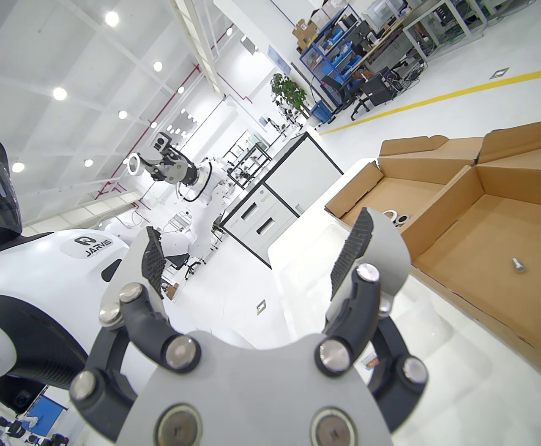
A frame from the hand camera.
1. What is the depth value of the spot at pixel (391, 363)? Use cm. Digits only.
6.4
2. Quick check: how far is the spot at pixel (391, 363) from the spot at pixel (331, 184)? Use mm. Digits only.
1209
